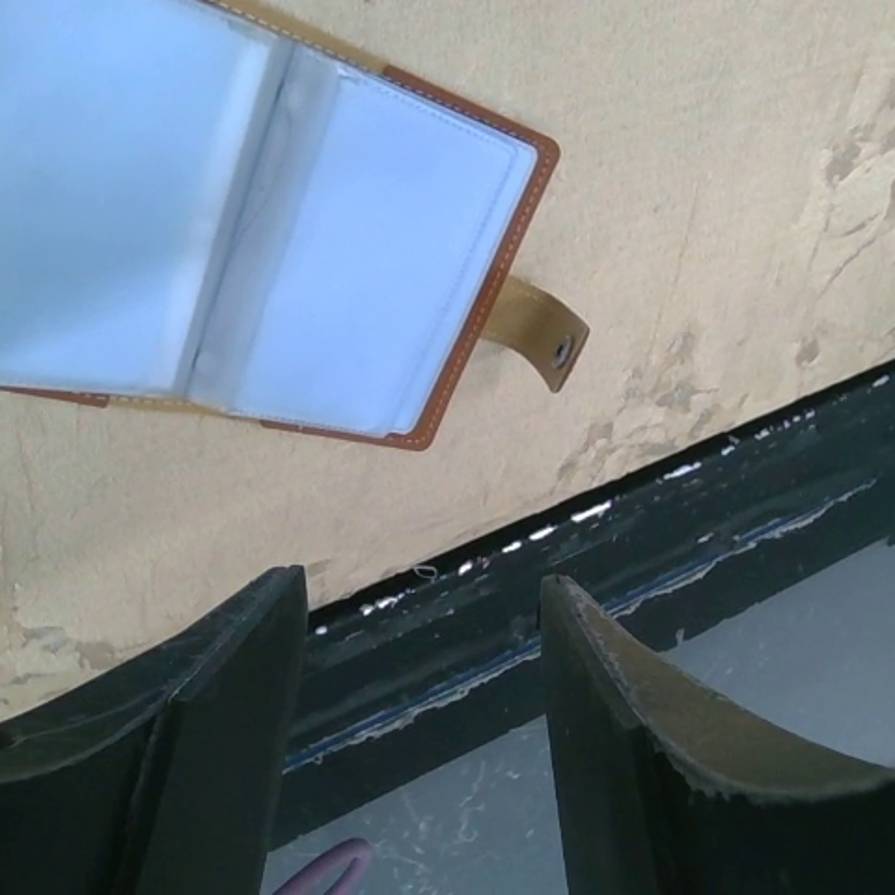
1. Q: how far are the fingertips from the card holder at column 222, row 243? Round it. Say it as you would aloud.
ten centimetres
